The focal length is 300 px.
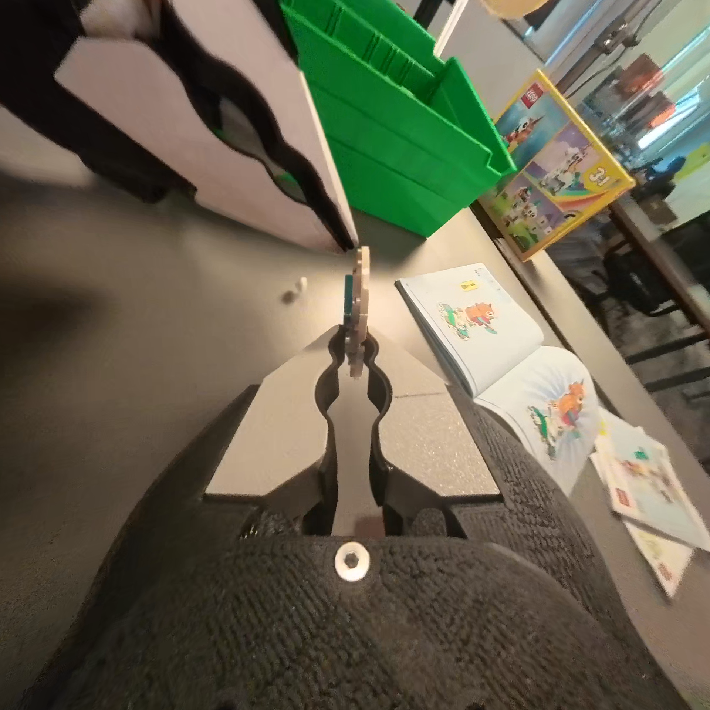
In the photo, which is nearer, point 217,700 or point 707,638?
point 217,700

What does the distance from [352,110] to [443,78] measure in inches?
9.64

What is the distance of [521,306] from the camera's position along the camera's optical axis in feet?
1.276

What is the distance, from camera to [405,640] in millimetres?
42

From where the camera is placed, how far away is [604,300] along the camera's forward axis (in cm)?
260.0

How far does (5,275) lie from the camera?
0.443 feet

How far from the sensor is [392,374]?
0.330ft

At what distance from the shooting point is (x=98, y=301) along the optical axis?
5.87 inches

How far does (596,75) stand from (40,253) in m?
5.724

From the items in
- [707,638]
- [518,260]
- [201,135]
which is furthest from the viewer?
[518,260]

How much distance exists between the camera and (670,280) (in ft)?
5.229

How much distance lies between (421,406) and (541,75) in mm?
524

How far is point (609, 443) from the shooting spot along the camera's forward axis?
339 millimetres

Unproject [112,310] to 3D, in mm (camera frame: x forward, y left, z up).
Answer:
(151, 123, 23)

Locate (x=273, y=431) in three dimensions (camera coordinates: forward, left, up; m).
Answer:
(0.079, 0.022, -0.020)

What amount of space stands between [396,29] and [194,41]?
354mm

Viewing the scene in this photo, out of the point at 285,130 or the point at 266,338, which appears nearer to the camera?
the point at 285,130

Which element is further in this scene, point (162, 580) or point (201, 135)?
point (201, 135)

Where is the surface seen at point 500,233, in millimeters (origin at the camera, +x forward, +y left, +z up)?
(466, -228, 191)

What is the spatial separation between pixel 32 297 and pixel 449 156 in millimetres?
287

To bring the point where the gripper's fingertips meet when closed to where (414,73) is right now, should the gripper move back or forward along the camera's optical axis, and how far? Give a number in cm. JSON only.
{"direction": "forward", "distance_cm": 20.1}

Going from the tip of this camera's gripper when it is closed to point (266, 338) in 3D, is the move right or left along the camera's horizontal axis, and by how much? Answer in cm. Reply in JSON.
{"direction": "left", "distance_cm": 5.5}

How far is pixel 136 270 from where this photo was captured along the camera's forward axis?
0.165 meters

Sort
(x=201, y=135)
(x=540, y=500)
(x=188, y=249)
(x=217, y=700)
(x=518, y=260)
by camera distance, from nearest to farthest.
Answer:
1. (x=217, y=700)
2. (x=540, y=500)
3. (x=201, y=135)
4. (x=188, y=249)
5. (x=518, y=260)

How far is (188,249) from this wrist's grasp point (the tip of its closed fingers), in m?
0.121

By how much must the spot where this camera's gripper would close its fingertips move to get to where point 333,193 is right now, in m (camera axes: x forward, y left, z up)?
(-0.031, 0.008, 0.053)

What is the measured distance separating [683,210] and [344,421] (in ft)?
21.201
